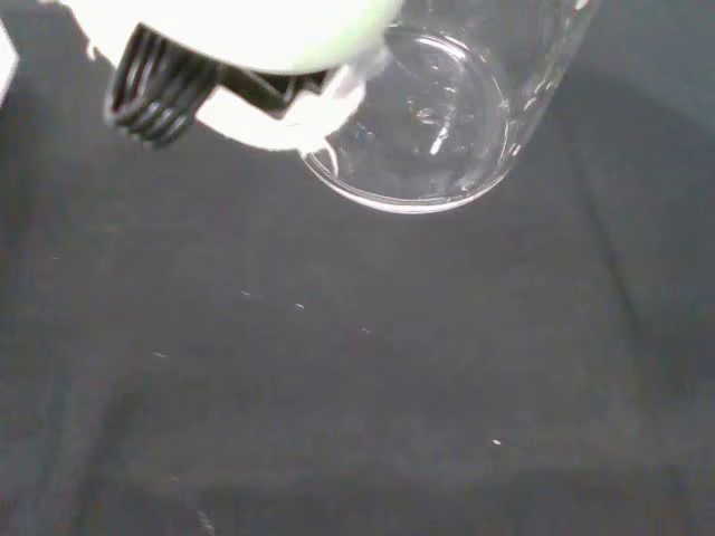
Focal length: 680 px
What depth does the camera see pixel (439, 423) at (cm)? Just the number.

24.5

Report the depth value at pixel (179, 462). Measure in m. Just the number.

0.233

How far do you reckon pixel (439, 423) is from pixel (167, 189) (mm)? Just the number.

159

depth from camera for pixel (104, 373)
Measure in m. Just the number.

0.252

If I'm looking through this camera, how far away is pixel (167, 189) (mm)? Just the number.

306

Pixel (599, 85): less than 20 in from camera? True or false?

True.

